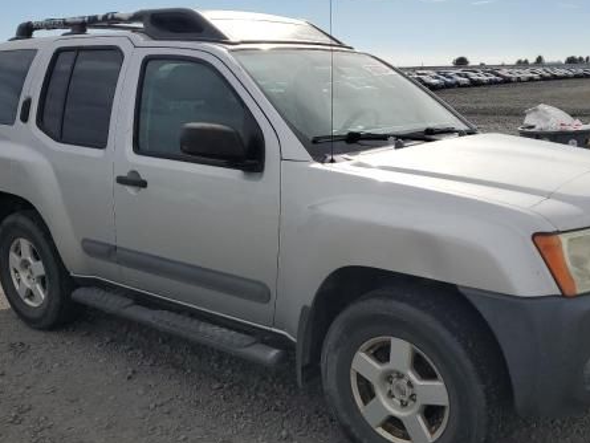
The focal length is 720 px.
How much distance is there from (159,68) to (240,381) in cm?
182

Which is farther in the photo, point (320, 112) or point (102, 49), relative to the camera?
point (102, 49)

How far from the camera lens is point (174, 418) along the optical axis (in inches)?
147

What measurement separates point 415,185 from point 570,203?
1.99ft

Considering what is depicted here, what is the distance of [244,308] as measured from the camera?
361cm

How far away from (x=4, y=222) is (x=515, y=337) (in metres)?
3.76

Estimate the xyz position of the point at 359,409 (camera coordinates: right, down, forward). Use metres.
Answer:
(0.29, 0.84, 3.17)

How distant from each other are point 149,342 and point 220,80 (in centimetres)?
195

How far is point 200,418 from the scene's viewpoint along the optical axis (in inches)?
147

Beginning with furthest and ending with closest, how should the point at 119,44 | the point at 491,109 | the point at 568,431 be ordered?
the point at 491,109, the point at 119,44, the point at 568,431

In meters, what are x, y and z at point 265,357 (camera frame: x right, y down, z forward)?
(-0.14, 0.65, 3.41)

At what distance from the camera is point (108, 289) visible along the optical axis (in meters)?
4.51

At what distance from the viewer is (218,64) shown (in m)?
3.68

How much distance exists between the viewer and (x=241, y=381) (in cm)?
415

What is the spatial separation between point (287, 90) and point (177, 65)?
69 cm

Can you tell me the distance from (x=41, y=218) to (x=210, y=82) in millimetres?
1781

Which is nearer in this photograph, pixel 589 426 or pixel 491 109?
pixel 589 426

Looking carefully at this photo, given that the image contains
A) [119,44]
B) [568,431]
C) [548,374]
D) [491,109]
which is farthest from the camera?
[491,109]

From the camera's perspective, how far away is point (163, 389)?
13.4 feet

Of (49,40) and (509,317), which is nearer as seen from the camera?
(509,317)

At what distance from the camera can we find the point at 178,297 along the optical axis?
13.0ft

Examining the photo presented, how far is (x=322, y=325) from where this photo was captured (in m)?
3.37

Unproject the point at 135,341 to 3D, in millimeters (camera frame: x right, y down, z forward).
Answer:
(-1053, 797, 4796)
